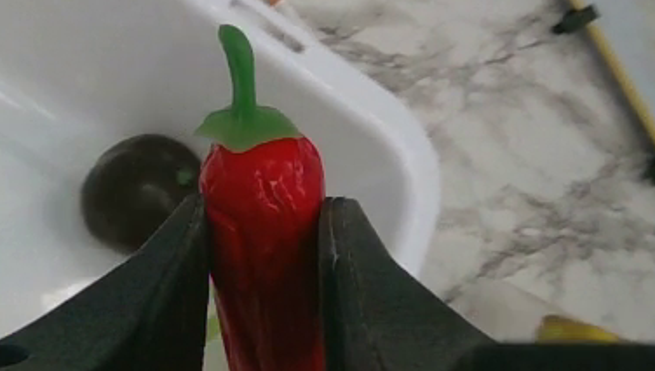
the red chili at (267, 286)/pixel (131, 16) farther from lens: Pixel (131, 16)
